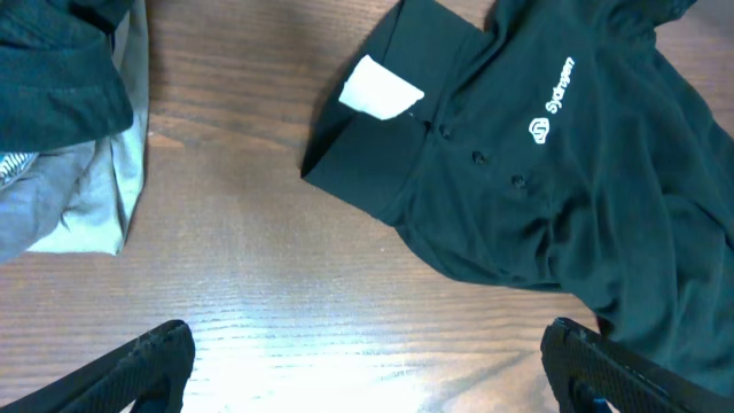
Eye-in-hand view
### Say whether the arm needs to shift left or right to align with the shirt near <546, 177>.
Right.

### Distance, please: fingertips to the grey garment near <90, 231>. In centimeters, please. Roughly is fine.
Approximately 22 centimetres.

### Compute the depth of the shirt near <546, 177> in camera coordinates. In centimeters, please. Roughly is fine.
Approximately 35 centimetres.

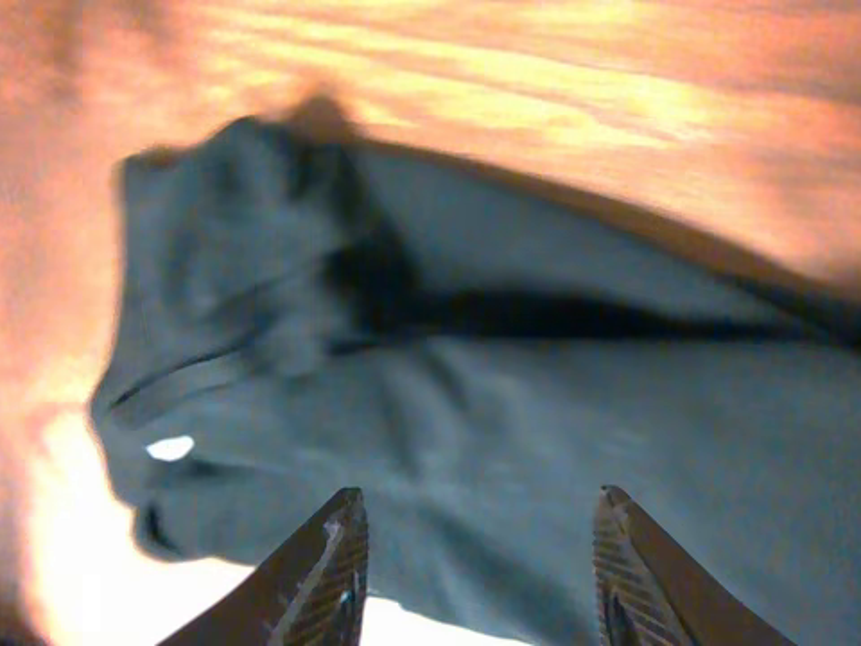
### Say whether the arm needs to shift left or right to align with the grey garment near <402, 338>.
Left.

### Compute the depth of the grey garment near <402, 338> in camera coordinates. In centimeters, please. Roughly is fine.
Approximately 23 centimetres.

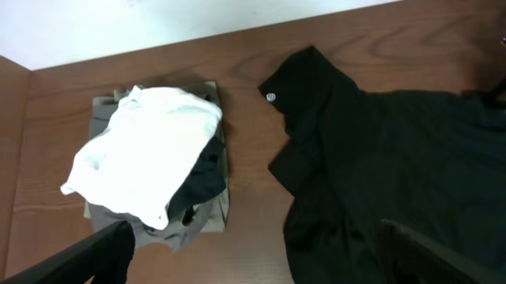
### Say whether the arm needs to shift left or right to align with the grey garment near <178, 235>.
Left.

### Compute the depth of the grey garment near <178, 235> in camera coordinates. In centimeters, please. Roughly is fine.
Approximately 43 centimetres.

